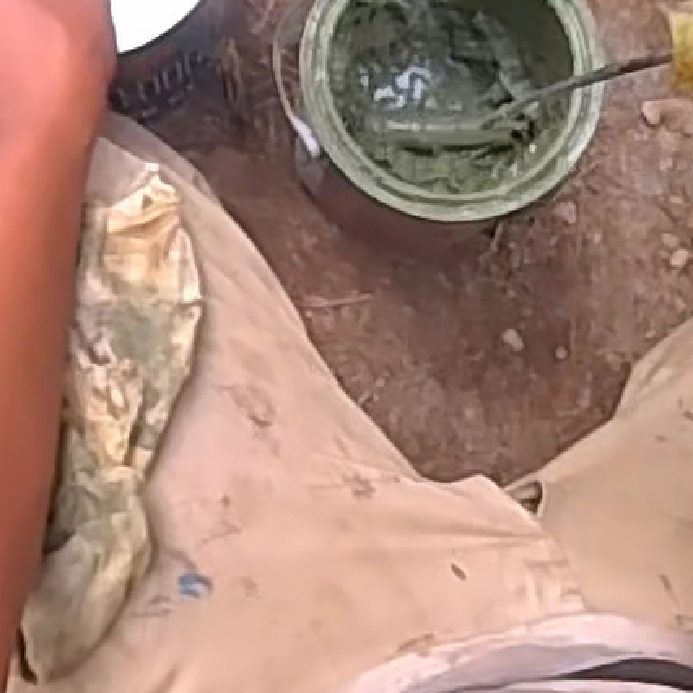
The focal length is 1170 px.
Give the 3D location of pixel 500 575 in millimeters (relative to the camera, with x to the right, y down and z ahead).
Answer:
(68, 99, 522)

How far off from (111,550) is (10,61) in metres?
0.215

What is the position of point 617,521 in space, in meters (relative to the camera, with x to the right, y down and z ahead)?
(0.130, 0.083, 0.565)

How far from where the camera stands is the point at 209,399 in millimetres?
513

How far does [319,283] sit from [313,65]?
21.2 centimetres

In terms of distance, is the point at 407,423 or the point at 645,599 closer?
the point at 645,599

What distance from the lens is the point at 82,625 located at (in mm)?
458

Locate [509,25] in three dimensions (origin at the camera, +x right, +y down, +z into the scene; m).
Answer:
(0.104, -0.204, 0.725)

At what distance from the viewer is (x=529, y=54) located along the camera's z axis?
2.398 feet

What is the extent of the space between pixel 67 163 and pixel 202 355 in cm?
10.0

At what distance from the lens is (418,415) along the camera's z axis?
31.85 inches

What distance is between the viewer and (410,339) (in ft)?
2.655

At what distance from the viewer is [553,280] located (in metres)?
0.818

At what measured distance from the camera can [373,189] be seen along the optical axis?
620mm

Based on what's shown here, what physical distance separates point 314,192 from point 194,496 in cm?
36.2

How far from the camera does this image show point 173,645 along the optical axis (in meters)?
0.473

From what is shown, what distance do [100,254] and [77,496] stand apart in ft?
0.362

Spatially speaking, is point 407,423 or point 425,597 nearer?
point 425,597

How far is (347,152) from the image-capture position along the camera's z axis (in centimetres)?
61.9

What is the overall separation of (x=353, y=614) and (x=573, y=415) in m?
0.362
